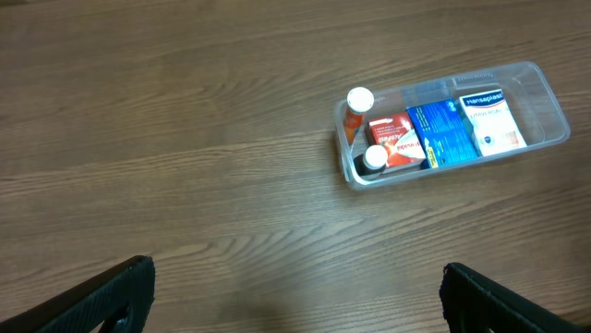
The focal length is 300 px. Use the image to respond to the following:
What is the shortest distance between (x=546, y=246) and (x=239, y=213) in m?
0.497

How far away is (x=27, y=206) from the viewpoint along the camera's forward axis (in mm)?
502

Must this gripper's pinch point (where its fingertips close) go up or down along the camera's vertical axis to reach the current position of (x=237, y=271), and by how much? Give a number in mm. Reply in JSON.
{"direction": "down", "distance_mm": 130}

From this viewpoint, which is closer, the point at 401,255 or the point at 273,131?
the point at 401,255

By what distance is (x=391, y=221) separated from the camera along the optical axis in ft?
1.605

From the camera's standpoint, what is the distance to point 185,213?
49.6 cm

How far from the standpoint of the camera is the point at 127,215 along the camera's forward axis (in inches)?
19.52

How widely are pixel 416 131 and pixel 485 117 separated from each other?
0.114 metres

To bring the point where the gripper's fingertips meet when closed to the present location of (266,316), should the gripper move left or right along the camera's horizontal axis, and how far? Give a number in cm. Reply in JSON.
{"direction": "left", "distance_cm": 4.6}

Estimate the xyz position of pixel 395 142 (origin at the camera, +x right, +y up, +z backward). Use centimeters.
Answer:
(16.0, 4.0, -48.5)

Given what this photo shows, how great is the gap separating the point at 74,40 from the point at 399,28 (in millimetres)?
643

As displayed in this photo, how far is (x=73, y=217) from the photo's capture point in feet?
1.628

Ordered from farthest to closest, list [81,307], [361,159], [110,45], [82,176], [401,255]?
[110,45] → [82,176] → [401,255] → [361,159] → [81,307]

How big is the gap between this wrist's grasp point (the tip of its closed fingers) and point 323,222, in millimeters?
401

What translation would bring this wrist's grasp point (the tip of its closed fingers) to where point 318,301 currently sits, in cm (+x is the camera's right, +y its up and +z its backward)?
(3.3, -17.1, -36.3)

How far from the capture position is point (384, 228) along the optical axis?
0.487 m

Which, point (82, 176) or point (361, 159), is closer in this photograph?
point (361, 159)

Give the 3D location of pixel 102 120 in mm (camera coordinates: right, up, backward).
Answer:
(-355, 85, -542)

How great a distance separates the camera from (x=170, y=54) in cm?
57.6

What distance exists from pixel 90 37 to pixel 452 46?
0.712m

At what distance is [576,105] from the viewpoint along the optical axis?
53.7 cm

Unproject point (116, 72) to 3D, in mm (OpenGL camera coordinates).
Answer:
(-344, 181, -567)

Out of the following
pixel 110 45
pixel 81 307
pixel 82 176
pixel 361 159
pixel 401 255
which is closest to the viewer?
pixel 81 307

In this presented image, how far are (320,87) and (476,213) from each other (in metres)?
0.342

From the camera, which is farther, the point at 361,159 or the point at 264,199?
the point at 264,199

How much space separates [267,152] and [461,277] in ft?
1.483

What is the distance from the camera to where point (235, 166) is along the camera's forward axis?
20.33 inches
